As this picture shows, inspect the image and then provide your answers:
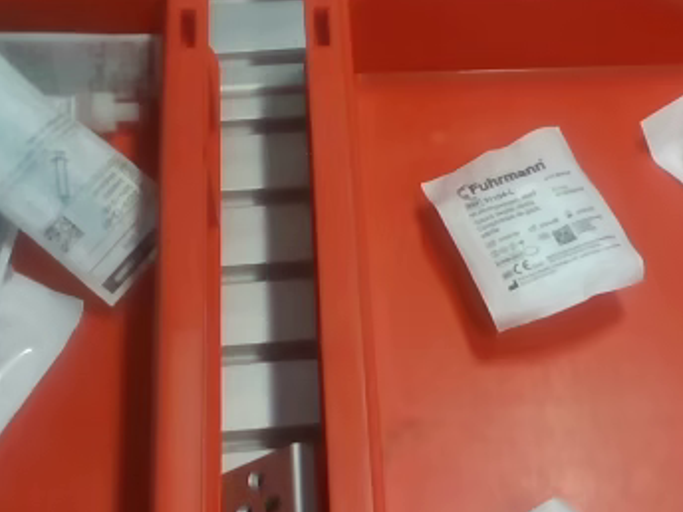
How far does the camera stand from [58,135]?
52.2 centimetres

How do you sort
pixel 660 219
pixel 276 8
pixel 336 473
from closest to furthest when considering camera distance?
1. pixel 336 473
2. pixel 660 219
3. pixel 276 8

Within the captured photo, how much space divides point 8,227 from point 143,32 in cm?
10.9

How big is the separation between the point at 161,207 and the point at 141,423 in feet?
0.303

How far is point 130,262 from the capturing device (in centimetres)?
52.1

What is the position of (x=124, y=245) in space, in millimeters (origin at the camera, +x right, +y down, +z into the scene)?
(-92, -4, 520)

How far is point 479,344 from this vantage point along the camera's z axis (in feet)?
1.699

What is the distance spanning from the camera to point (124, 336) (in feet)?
1.703

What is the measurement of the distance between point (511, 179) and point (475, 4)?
0.087 m

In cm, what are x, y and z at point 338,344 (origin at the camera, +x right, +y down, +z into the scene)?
(-0.1, 3.2, 43.7)

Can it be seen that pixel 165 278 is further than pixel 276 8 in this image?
No

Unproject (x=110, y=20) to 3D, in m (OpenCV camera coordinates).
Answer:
(-0.103, -0.105, 0.555)

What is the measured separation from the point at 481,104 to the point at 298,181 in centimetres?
9.7

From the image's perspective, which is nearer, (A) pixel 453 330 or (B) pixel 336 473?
(B) pixel 336 473

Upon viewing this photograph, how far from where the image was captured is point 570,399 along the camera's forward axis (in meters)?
0.506

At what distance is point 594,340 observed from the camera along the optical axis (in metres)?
0.519

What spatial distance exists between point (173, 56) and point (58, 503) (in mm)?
186

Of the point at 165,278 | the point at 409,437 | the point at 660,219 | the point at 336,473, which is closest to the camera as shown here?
the point at 336,473

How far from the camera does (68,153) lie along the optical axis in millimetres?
521

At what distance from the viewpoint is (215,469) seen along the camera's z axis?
0.451 m

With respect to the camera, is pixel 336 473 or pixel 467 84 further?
pixel 467 84

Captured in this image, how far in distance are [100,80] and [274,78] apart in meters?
0.084

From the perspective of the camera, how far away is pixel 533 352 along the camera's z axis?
51.6 centimetres
